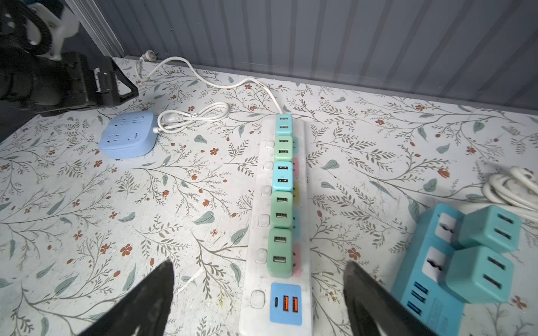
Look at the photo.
fingertips to the white power strip at pixel (262, 204) along approach axis ... 15 centimetres
the green charger plug at pixel (280, 252) side relative to gripper (left/right) ... Right
the green charger plug at pixel (280, 252) forward offset from the fingertips along the approach axis ... 7 centimetres
